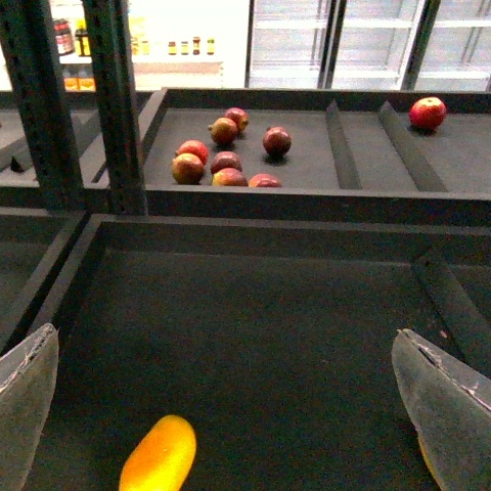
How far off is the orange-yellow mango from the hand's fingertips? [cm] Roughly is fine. Around 40 cm
